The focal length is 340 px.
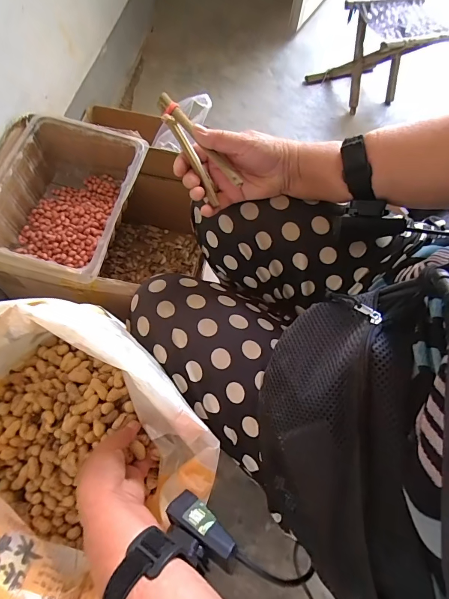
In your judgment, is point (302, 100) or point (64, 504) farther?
point (302, 100)

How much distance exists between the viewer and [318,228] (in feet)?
1.339

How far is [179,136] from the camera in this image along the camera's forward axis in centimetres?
38.3

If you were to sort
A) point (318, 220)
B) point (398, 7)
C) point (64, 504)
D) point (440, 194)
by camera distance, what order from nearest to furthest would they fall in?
1. point (440, 194)
2. point (318, 220)
3. point (64, 504)
4. point (398, 7)

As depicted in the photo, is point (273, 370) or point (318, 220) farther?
point (318, 220)

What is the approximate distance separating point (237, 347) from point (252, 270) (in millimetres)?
117

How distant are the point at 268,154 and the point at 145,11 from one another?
1410mm

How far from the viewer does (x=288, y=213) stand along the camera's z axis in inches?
16.22

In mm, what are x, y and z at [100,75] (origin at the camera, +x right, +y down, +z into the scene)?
(-396, -716, 1016)

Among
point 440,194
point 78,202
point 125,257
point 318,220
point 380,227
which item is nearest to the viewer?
point 440,194

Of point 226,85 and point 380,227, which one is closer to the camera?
point 380,227

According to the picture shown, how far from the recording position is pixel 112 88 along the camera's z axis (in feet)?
3.633

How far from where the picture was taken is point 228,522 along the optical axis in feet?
2.217

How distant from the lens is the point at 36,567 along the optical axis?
33.2 centimetres

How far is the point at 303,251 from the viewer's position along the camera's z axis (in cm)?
41.9

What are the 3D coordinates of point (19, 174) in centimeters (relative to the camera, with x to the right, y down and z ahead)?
(-39.0, -23.9, 61.4)

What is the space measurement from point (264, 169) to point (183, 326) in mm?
205

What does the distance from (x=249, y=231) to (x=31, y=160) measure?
49.8 centimetres

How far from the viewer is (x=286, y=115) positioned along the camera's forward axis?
3.968 ft

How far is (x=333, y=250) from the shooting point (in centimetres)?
41.4

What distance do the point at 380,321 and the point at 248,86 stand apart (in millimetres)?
1336

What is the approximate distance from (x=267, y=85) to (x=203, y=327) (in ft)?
4.296

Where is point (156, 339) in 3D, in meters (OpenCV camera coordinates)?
(-0.082, 0.046, 0.409)
